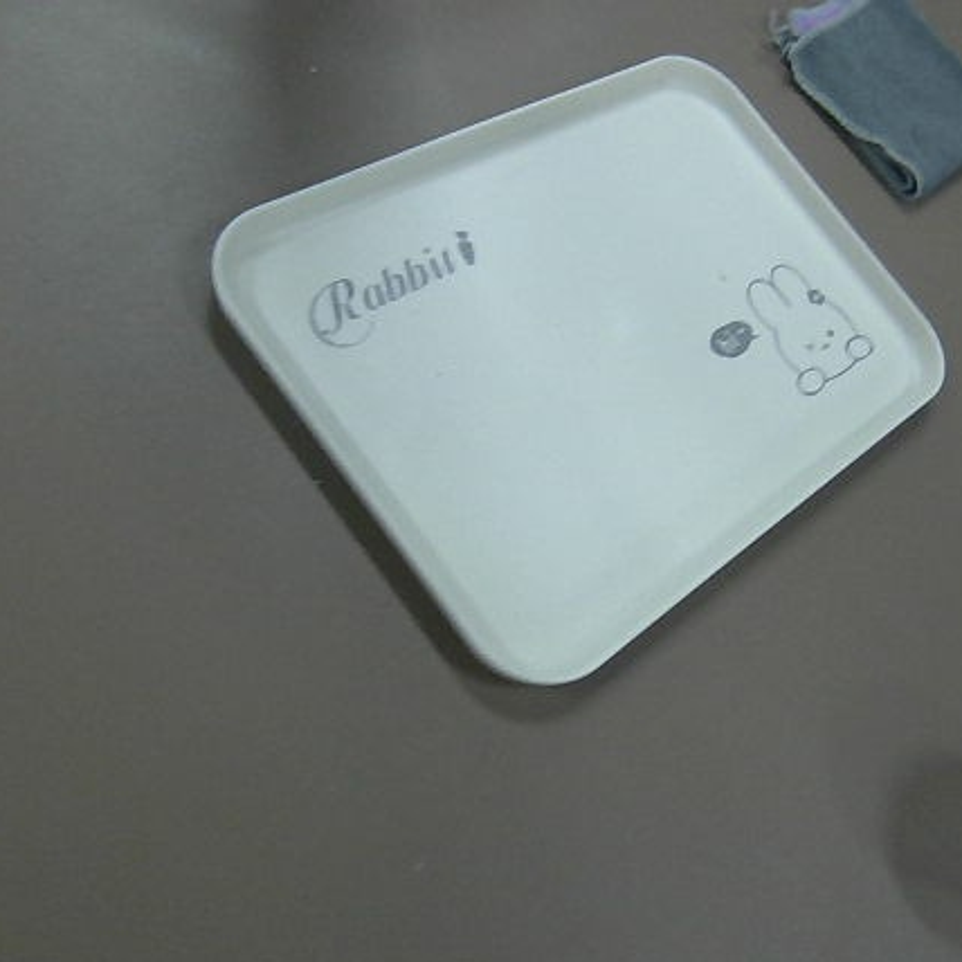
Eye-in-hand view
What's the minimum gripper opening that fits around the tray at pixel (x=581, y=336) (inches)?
8.7 inches
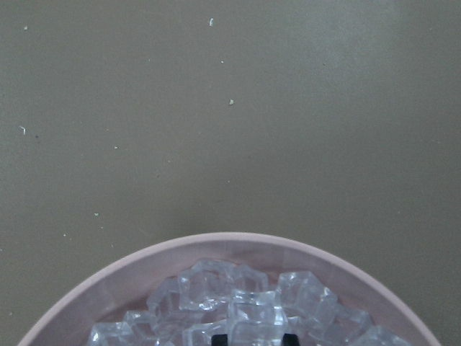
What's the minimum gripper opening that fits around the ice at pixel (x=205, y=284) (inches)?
1.1 inches
